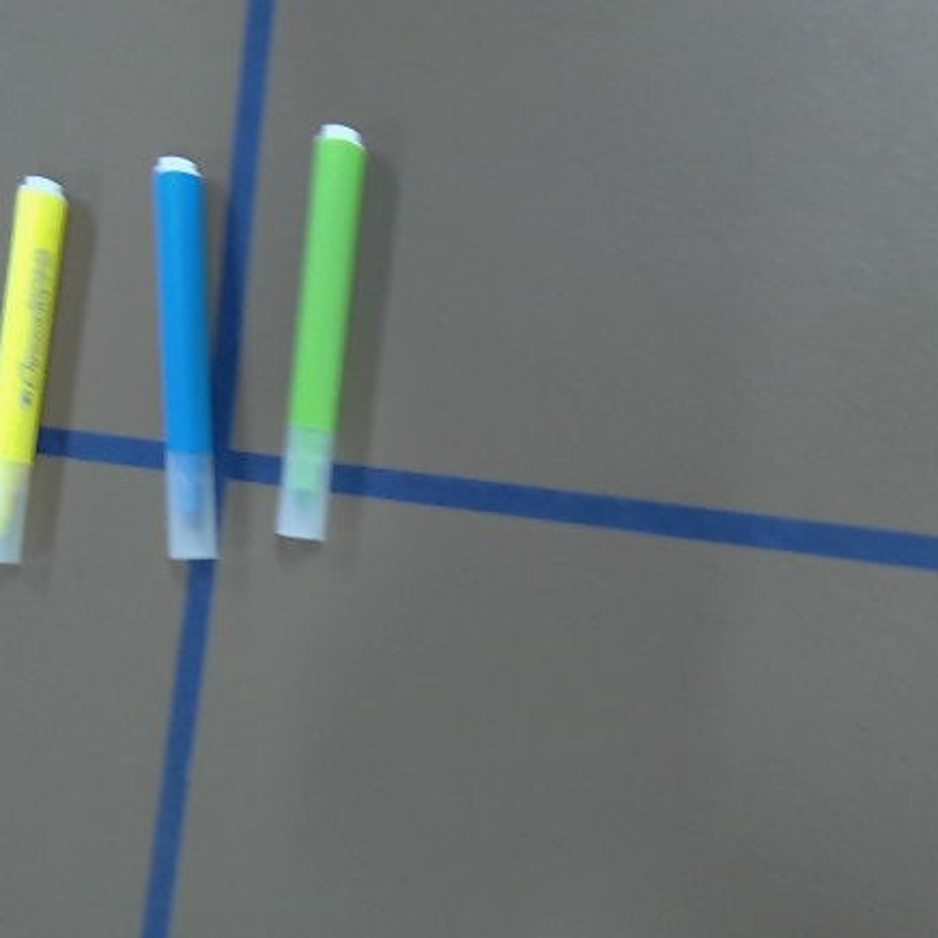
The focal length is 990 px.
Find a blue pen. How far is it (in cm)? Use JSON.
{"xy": [181, 226], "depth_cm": 32.8}
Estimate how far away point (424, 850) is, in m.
0.318
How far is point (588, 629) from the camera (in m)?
0.309
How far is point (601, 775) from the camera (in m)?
0.307
